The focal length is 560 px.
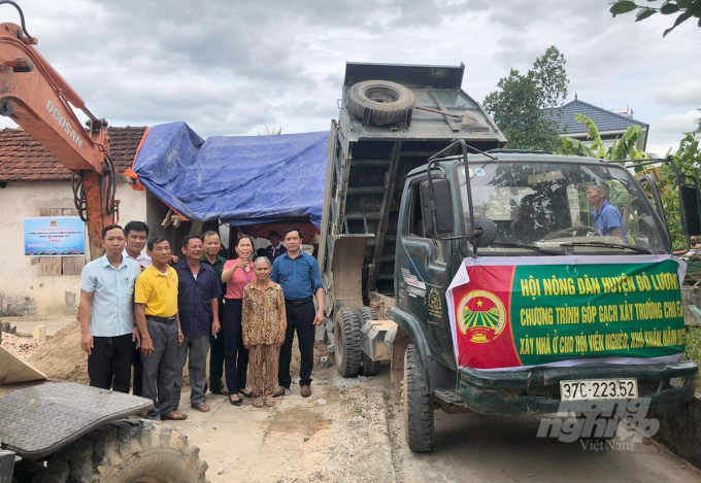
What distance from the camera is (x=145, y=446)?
252 cm

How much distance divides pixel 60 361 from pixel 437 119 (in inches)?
215

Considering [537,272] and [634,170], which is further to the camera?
[634,170]

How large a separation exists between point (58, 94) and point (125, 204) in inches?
266

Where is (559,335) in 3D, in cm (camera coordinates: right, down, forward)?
(126, 56, 334)

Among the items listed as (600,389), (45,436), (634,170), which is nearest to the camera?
(45,436)

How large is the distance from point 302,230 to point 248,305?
6150 mm

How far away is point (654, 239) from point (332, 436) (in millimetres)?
2985

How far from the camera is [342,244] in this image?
22.4 ft

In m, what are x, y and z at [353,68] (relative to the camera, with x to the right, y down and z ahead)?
(0.03, -2.09, 6.71)

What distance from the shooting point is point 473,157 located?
4043 mm

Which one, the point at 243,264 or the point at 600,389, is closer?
the point at 600,389

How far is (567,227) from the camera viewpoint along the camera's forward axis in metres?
3.86

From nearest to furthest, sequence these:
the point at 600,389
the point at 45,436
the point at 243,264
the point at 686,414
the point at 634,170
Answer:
the point at 45,436
the point at 600,389
the point at 686,414
the point at 243,264
the point at 634,170

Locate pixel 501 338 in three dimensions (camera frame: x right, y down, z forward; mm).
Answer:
(896, 575, 3299)

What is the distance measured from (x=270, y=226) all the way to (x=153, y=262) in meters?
6.82

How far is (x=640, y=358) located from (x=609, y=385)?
318 millimetres

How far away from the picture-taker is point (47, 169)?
11773mm

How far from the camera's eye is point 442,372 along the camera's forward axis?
12.9ft

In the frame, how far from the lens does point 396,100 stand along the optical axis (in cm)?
643

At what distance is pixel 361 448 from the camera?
445 centimetres

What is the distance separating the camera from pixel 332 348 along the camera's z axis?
770 cm
